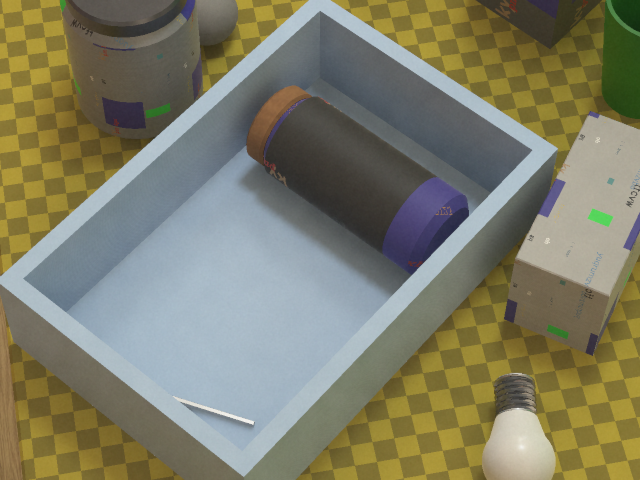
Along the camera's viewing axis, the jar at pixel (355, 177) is 43.9 inches out.
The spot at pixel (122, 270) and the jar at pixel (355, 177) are 6.5 inches apart.
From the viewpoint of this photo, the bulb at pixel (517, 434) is 40.8 inches away.
